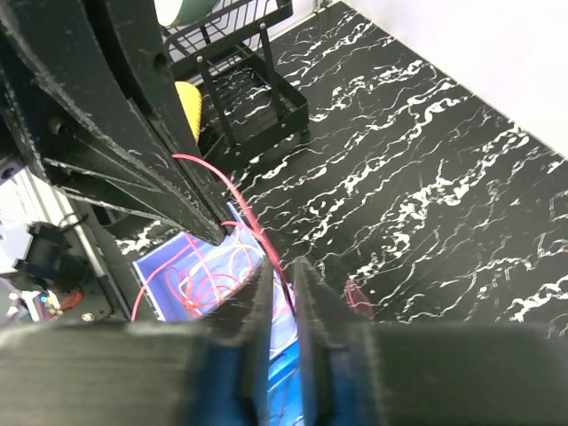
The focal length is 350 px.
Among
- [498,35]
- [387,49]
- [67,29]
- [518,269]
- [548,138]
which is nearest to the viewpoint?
[67,29]

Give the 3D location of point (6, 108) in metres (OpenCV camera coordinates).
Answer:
(-0.088, -0.034, 0.108)

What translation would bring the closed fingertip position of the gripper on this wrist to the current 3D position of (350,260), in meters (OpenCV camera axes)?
(0.101, 0.050, 0.402)

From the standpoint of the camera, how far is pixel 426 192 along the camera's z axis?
1.928 ft

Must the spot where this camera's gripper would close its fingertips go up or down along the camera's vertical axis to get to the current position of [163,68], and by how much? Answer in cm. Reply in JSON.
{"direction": "up", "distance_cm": 7.4}

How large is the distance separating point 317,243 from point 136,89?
1.532ft

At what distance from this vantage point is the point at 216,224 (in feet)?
0.530

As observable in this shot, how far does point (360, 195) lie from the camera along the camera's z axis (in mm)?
598

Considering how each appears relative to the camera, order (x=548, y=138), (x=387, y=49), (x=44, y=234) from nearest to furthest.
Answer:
(x=44, y=234), (x=548, y=138), (x=387, y=49)

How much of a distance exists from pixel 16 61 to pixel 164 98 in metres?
0.045

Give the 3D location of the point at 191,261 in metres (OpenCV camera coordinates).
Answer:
(-0.159, 0.073, 0.572)

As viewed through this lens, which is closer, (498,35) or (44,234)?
(44,234)

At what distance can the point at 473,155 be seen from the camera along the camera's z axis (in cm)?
60.9

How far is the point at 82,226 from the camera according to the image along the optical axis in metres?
0.626

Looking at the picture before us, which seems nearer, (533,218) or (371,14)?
(533,218)

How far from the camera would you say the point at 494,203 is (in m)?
0.567

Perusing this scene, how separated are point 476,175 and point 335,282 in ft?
1.010

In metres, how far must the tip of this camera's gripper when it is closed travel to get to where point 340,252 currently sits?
0.420

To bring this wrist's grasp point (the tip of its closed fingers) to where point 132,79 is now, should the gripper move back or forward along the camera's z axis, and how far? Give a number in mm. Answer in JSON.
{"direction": "back", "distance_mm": 30}

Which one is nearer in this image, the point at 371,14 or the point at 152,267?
the point at 152,267

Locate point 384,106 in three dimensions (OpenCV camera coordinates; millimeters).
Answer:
(189, -216, 675)

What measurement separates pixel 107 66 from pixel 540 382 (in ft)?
0.420

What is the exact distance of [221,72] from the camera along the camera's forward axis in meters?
0.756

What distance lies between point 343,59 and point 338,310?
0.749 metres

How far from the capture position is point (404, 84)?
0.692 metres

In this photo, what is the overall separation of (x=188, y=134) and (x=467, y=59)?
668 millimetres

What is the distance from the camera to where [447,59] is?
2.209 feet
